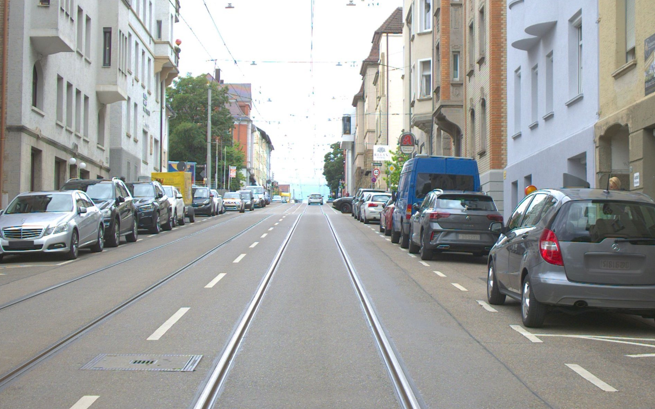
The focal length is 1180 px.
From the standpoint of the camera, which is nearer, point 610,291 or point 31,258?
point 610,291

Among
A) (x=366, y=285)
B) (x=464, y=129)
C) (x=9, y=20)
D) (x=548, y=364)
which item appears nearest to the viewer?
(x=548, y=364)

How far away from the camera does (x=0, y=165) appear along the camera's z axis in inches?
1307

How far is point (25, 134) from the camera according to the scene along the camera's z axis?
37.1 metres

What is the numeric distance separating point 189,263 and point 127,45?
94.4 feet

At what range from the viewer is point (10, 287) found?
17.7 m

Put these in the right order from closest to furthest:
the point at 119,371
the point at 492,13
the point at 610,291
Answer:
1. the point at 119,371
2. the point at 610,291
3. the point at 492,13

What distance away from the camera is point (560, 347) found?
1181cm

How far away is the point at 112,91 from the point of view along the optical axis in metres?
50.3

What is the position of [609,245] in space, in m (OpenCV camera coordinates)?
(3.06, 0.44, 12.85)

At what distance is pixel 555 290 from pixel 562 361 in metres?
2.10

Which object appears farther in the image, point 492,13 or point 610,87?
point 492,13

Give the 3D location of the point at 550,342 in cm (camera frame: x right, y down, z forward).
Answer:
(229, 141, 1214)

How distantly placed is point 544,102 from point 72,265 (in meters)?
14.8

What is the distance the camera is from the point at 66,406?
26.7 ft

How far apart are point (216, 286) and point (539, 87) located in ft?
55.5

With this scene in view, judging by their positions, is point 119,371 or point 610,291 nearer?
point 119,371

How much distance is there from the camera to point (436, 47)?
57995mm

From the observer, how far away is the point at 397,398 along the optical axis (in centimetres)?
861

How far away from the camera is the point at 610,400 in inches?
347

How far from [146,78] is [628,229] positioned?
4878 cm

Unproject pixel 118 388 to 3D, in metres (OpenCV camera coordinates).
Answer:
(-1.56, 1.37, 8.84)

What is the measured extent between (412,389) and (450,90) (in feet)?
127
